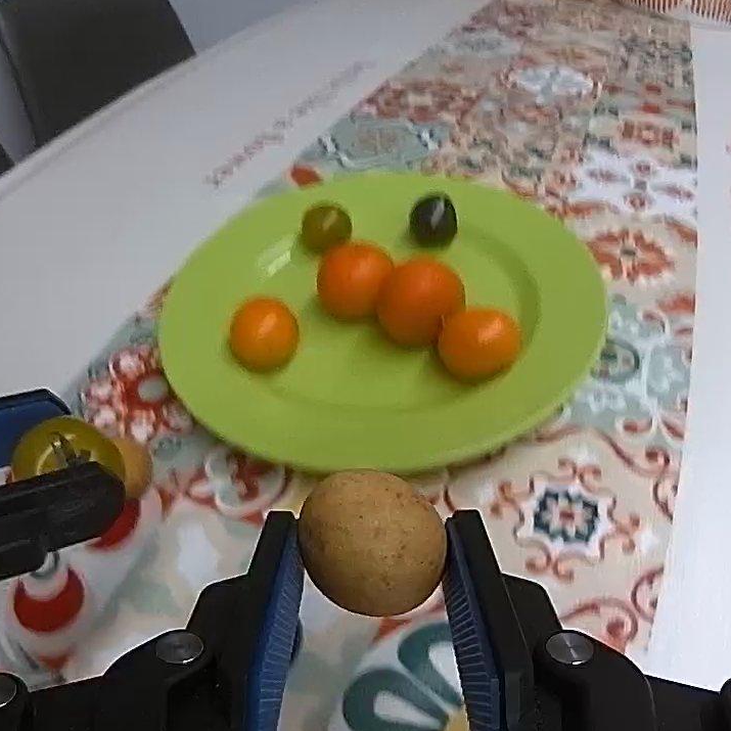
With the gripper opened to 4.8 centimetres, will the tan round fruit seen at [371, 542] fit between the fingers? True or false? True.
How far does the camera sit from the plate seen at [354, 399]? 27.4 centimetres.
